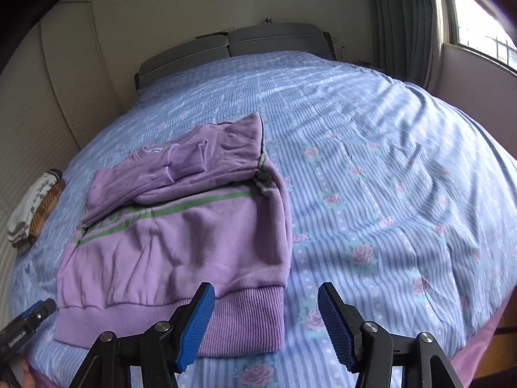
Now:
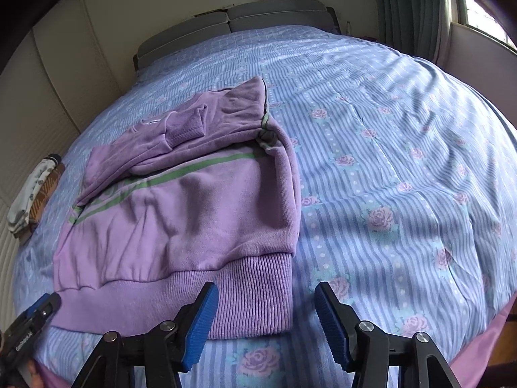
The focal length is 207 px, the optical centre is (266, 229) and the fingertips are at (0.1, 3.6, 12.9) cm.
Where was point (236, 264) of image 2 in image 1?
[236, 294]
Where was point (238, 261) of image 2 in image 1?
[238, 292]
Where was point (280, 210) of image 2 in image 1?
[274, 249]
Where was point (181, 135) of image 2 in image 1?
[183, 169]
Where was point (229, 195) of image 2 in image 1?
[229, 232]
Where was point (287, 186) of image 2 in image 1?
[281, 227]
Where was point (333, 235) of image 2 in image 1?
[320, 269]
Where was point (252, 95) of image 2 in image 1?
[250, 132]
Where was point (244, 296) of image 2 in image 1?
[243, 321]
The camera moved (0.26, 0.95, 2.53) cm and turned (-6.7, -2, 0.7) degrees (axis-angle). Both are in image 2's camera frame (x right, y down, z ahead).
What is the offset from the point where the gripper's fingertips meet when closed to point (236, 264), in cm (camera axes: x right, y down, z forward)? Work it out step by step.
Same point in image 1: (236, 294)
Lens distortion: small
With the camera's turn undone = (236, 294) rotated by (6.7, 2, -0.7) degrees = (245, 268)
Shift in x = 245 - 236 = 9 px, too small to triangulate
Estimated depth ~ 13.4 cm
Right of the camera = (x - centre x) * depth / focal length = (236 - 266) * 13.4 / 207 = -1.9 cm
Down from the camera = (y - centre y) * depth / focal length = (264 - 229) * 13.4 / 207 = 2.3 cm
Offset = (right, down, depth) - fingertips = (-1.9, 2.3, 13.4) - (0.1, 3.6, 12.9) = (-2.0, -1.3, 0.5) cm
Between the fingers? maybe
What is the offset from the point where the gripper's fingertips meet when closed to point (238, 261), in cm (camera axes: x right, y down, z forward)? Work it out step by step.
Same point in image 1: (238, 292)
Lens distortion: small
With the camera's turn undone = (238, 292) rotated by (6.7, 2, -0.7) degrees = (247, 266)
Shift in x = 247 - 238 = 9 px, too small to triangulate
Estimated depth ~ 13.5 cm
Right of the camera = (x - centre x) * depth / focal length = (238 - 266) * 13.5 / 207 = -1.8 cm
Down from the camera = (y - centre y) * depth / focal length = (261 - 229) * 13.5 / 207 = 2.1 cm
Offset = (right, down, depth) - fingertips = (-1.8, 2.1, 13.5) - (0.1, 3.6, 12.9) = (-1.9, -1.5, 0.6) cm
Between the fingers? maybe
